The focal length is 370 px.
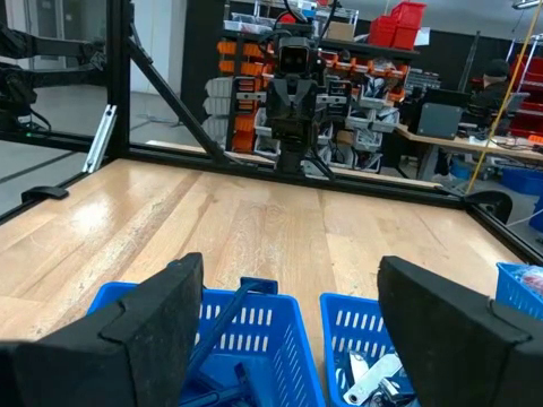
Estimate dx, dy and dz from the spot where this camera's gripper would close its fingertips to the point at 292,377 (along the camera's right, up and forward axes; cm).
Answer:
(0.9, -10.1, 14.2)

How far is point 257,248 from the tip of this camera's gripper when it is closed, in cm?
38.0

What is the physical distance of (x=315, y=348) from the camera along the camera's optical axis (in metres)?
0.331

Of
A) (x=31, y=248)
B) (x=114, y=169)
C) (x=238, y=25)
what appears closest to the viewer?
(x=31, y=248)

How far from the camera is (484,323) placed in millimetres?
66

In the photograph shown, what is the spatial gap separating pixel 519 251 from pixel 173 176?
1.962ft

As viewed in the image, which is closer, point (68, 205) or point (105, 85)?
point (68, 205)

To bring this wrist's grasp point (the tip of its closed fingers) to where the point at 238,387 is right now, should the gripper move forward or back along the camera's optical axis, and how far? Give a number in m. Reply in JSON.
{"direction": "forward", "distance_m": 0.140}

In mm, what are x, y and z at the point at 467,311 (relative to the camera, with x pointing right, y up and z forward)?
(37, -20, 70)

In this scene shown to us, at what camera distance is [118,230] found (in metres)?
0.472

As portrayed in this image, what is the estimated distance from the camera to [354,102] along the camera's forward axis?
2.267 metres

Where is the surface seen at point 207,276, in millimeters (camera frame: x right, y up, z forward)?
(-73, -82, 407)

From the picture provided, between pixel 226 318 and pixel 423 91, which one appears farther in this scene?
pixel 423 91

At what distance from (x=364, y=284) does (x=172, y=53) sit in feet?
16.728

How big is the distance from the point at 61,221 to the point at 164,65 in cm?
500.9

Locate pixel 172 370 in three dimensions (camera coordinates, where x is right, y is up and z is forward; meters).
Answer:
(-0.022, -0.037, 0.079)

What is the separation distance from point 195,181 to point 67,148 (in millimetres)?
306

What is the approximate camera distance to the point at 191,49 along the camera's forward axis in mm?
4374

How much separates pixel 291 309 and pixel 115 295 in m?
0.137

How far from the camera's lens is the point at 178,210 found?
1.813 ft

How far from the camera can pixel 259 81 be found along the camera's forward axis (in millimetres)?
2586

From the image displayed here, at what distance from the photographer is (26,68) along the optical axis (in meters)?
0.709

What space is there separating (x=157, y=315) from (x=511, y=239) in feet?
2.235

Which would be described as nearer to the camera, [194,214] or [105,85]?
[194,214]

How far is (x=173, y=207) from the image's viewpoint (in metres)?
0.563

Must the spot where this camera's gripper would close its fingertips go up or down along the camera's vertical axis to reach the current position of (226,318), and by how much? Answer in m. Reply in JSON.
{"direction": "down", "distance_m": 0.067}

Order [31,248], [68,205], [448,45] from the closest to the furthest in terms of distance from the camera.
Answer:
[31,248] → [68,205] → [448,45]
